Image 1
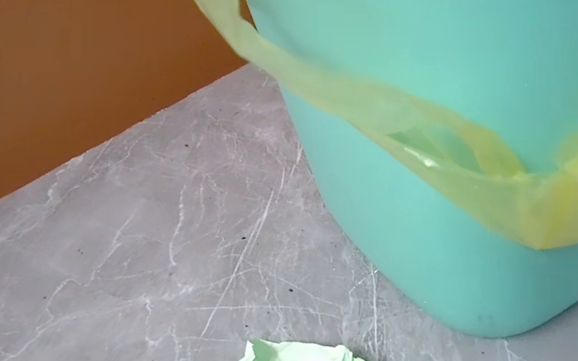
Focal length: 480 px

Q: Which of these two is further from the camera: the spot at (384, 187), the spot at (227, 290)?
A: The spot at (227, 290).
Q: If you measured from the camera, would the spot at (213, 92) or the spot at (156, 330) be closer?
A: The spot at (156, 330).
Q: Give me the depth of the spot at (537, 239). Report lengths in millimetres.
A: Around 143 millimetres.
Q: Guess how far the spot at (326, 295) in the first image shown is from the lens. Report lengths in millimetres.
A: Around 272 millimetres.
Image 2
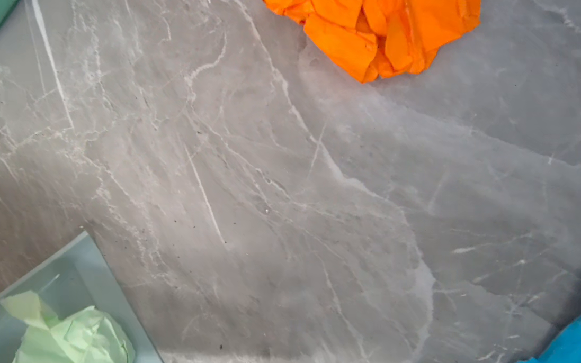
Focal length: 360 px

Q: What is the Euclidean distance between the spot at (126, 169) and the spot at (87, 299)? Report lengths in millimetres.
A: Around 79 millimetres.
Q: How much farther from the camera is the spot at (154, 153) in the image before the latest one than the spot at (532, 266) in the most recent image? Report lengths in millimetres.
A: 237 millimetres.
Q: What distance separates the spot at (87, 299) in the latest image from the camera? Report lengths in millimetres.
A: Around 186 millimetres.
